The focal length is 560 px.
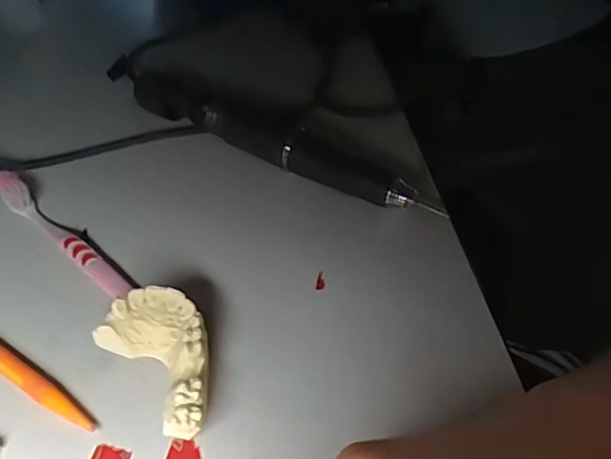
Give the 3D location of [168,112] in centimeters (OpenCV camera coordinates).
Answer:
(-8.6, -7.4, 35.2)

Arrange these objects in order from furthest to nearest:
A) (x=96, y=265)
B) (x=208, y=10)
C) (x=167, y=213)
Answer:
1. (x=208, y=10)
2. (x=167, y=213)
3. (x=96, y=265)

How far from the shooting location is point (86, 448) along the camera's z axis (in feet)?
0.747

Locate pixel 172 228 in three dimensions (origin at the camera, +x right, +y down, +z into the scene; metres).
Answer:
(-0.072, -0.001, 0.303)

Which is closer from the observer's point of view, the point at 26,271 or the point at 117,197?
the point at 26,271

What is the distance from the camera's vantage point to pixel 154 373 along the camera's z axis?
248mm

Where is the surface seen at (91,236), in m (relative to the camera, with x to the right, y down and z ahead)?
(-0.117, 0.004, 0.304)

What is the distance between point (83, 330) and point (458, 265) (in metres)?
0.186

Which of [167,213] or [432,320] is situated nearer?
[432,320]

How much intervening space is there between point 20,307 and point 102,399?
0.071 metres

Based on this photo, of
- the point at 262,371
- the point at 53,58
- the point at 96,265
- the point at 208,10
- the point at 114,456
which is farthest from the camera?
the point at 208,10

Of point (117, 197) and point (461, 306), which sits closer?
point (461, 306)

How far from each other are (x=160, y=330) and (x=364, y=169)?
0.135 meters

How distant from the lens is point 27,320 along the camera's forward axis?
0.270 metres

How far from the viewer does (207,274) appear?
11.10 inches

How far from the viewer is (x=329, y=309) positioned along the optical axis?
0.884 feet

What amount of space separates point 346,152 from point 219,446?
16.5 cm

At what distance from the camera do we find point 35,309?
0.894 ft

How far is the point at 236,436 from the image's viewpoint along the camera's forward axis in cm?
22.8

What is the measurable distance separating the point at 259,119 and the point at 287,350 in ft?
0.463

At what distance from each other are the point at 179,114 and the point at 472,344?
0.220 metres

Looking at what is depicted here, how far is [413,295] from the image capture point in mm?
273

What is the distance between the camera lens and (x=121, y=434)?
23.2 centimetres
